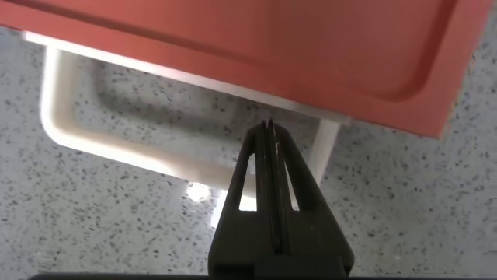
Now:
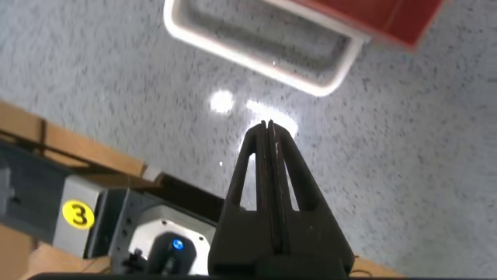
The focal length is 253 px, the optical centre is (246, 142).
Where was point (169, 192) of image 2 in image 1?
out of view
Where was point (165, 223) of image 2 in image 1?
out of view
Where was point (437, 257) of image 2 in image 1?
out of view
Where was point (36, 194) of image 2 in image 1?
out of view
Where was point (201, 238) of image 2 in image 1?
out of view
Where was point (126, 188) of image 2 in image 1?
out of view
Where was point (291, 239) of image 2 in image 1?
on the gripper
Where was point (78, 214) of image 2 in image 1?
out of view
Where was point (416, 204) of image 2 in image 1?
out of view
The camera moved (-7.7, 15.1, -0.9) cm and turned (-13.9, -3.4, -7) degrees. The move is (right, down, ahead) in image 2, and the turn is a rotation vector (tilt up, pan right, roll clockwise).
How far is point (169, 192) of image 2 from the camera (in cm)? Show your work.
Match in image 1: out of view, so can't triangulate
Depth ≈ 40.2 cm
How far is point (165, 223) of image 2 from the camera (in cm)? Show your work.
Match in image 1: out of view, so can't triangulate
Depth ≈ 37.8 cm
